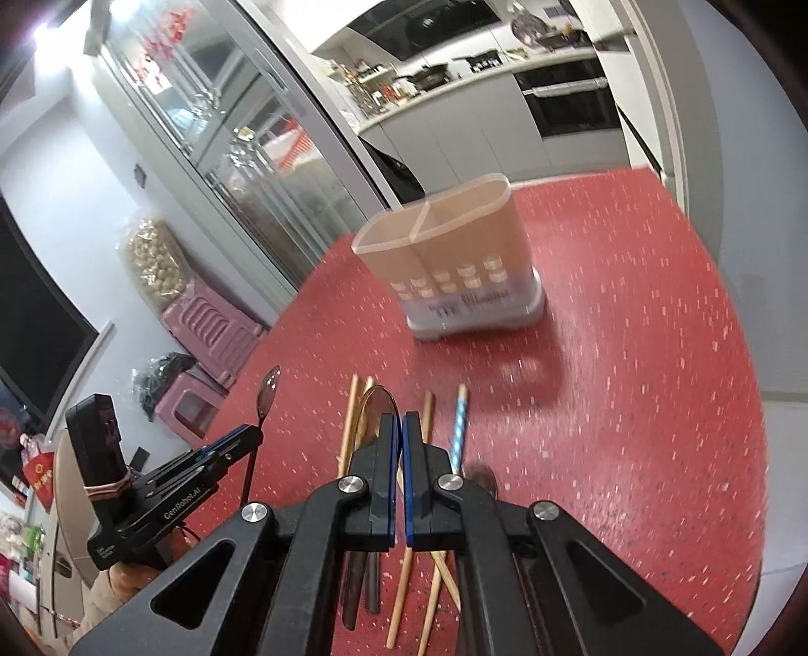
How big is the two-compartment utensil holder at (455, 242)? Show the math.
True size ~ 14.1 cm
Edges: (426, 199), (467, 331)
Apparent size = sqrt((467 - 426)**2 + (331 - 199)**2) = 138 px
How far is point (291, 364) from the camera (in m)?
0.48
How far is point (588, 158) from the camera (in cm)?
134.4
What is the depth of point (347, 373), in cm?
39.2
